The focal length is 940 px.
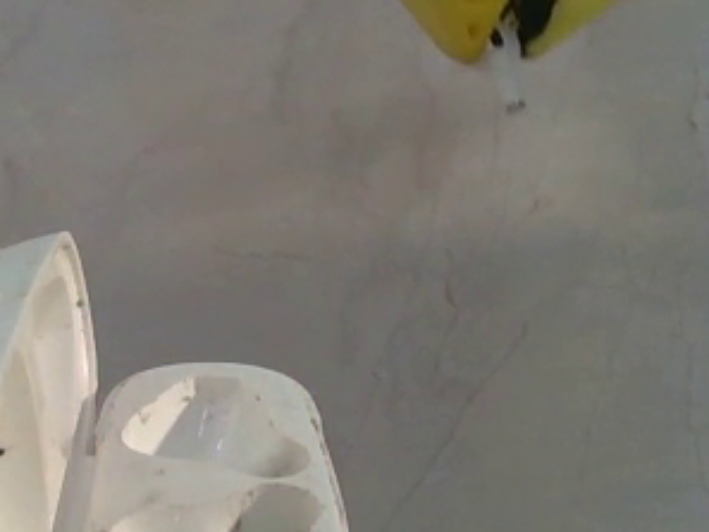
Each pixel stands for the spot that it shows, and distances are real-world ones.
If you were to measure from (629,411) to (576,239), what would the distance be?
0.070 m

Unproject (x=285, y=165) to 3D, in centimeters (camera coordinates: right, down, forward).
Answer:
(-2.7, -3.9, 36.5)

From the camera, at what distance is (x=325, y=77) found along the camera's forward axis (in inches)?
16.18

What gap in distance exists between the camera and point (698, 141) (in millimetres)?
334

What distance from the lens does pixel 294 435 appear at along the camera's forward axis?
83 millimetres

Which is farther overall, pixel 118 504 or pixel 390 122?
pixel 390 122

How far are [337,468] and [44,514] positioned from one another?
0.619 feet

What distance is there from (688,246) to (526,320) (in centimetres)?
5.5

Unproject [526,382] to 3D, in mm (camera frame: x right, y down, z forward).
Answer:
(46, 32, 264)

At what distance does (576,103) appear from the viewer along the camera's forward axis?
36.3cm

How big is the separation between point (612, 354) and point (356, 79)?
18.5 centimetres

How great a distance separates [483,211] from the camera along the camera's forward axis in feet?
1.063

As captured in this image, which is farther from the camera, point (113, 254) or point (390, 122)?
point (390, 122)

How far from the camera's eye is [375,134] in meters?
0.370

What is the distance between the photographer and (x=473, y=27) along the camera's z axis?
0.811 feet

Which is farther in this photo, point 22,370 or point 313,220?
point 313,220

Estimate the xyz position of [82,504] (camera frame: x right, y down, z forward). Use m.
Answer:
(-0.021, 0.018, 0.069)

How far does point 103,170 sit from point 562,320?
202mm

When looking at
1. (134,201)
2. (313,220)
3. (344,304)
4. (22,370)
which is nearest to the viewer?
(22,370)

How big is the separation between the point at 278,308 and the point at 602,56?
17.5cm

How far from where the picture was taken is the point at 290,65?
1.399 ft

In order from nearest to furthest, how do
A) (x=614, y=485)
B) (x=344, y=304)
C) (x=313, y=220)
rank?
(x=614, y=485), (x=344, y=304), (x=313, y=220)

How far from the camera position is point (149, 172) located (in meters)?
0.377
